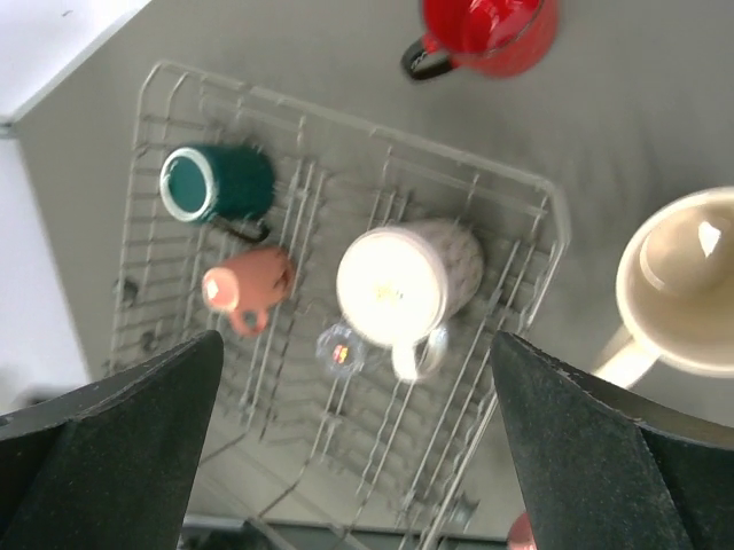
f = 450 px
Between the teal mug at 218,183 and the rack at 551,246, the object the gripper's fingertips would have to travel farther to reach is the teal mug.
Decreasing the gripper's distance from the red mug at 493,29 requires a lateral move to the right.
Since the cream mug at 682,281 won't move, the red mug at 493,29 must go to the right in the image to meet it.
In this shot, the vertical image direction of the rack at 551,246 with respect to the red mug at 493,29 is down.
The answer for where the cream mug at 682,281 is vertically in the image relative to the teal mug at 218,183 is down.
